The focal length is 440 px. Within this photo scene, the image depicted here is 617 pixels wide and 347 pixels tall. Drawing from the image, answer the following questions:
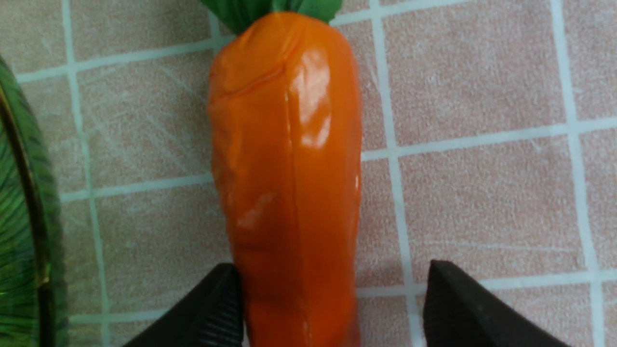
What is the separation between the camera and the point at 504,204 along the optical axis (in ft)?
0.402

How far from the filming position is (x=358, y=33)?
126mm

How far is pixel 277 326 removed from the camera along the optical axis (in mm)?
101

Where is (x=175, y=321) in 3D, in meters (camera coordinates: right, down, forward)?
(-0.028, 0.028, 0.086)

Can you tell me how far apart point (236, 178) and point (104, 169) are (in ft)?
0.219

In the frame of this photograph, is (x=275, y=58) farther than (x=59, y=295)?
No

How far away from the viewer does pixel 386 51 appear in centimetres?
12.6

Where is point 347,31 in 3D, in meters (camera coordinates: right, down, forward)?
(0.009, -0.044, 0.127)

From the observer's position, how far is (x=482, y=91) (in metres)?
0.122

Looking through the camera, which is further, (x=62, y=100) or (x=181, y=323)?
(x=62, y=100)

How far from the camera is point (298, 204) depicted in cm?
9.4

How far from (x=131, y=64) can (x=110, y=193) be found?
1.62 inches

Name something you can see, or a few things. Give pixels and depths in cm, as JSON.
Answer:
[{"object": "green plate", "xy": [19, 217], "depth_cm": 14.0}]

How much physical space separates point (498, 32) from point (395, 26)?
0.028 metres

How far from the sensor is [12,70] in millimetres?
143

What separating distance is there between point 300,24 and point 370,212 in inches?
2.28

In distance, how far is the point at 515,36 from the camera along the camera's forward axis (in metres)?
0.120
